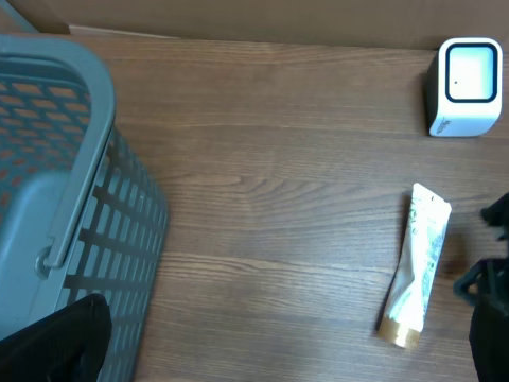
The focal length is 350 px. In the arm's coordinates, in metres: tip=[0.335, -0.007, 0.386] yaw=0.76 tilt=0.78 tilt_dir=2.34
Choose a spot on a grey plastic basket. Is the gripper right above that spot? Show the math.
Grey plastic basket: at (53, 242)
Where the gripper would land: (286, 309)
Gap right in the image: about -0.156 m
Gap up in the image: about 0.042 m
Image right, in the arm's axes = (cos(yaw), sin(yaw)) = (cos(0.76), sin(0.76)) = (0.725, 0.689)
Image up, in the arm's axes = (-sin(yaw), cos(yaw)) = (-0.689, 0.725)
Move = gap right * image right + gap up * image up = -0.156 * (0.725, 0.689) + 0.042 * (-0.689, 0.725) = (-0.142, -0.077) m
Target = tip + move = (0.335, -0.007) + (-0.142, -0.077) = (0.193, -0.084) m
Length of the move = sqrt((-0.142)^2 + (-0.077)^2) = 0.162 m
Lined up (within 0.02 m)? 0.162 >= 0.02, so no
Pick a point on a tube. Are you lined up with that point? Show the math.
Tube: at (402, 324)
Where the gripper would land: (286, 309)
Gap right in the image: about 0.148 m
Gap up in the image: about -0.016 m
Image right, in the arm's axes = (cos(yaw), sin(yaw)) = (cos(0.76), sin(0.76)) = (0.725, 0.689)
Image up, in the arm's axes = (-sin(yaw), cos(yaw)) = (-0.689, 0.725)
Move = gap right * image right + gap up * image up = 0.148 * (0.725, 0.689) + (-0.016) * (-0.689, 0.725) = (0.118, 0.090) m
Target = tip + move = (0.335, -0.007) + (0.118, 0.090) = (0.453, 0.083) m
Length of the move = sqrt(0.118^2 + 0.090^2) = 0.148 m
Lined up (within 0.02 m)? 0.148 >= 0.02, so no
